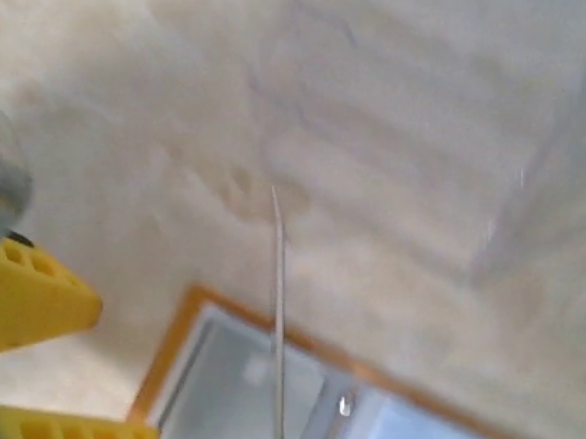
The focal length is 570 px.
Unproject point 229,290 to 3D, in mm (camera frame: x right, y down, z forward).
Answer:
(-27, 31, 242)

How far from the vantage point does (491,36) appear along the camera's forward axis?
240 millimetres

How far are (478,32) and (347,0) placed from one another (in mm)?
59

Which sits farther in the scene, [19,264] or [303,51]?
[303,51]

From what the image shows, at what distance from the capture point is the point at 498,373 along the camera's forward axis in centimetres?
20.8

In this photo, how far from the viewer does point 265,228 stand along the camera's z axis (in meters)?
0.245

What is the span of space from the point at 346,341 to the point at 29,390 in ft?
0.498

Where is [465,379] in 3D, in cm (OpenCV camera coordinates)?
(6.4, 6.0, 21.0)

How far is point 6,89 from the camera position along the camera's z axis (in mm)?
303

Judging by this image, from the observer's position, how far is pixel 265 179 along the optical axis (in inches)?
9.88

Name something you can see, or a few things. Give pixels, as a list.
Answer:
- thin rectangular plastic credit card (277, 304)

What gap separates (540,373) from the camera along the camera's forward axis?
204mm

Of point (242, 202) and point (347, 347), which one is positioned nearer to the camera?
point (347, 347)

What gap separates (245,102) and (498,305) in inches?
5.50

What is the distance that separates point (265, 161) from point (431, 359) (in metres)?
0.109

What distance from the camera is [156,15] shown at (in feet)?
0.948

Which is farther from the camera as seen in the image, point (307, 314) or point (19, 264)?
point (307, 314)

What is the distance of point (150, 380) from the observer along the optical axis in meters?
0.238
